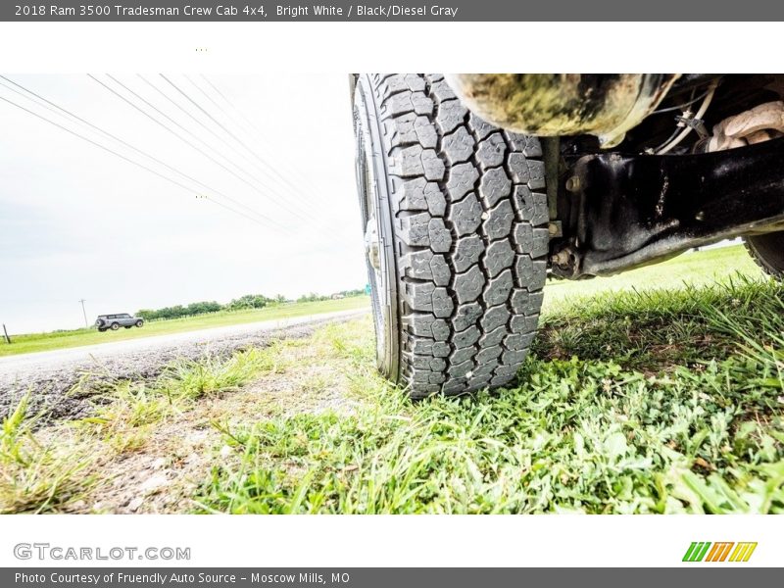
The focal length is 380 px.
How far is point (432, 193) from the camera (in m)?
0.696
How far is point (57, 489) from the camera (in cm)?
68.5
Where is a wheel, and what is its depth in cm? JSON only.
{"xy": [448, 236], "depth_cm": 70.9}
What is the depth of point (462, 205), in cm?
70.3
